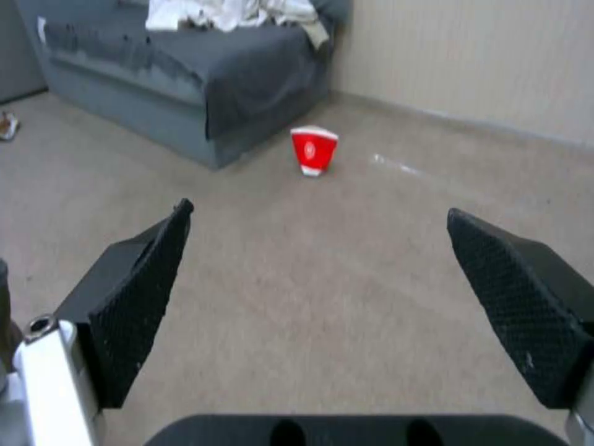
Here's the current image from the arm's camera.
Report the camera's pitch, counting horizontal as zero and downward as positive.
Roughly 34°.

